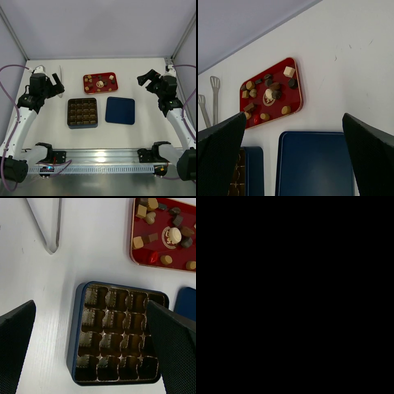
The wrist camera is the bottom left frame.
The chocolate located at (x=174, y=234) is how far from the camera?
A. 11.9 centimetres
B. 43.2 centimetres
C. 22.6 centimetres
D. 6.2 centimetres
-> B.
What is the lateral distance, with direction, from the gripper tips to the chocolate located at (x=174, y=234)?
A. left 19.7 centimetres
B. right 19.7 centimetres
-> B.
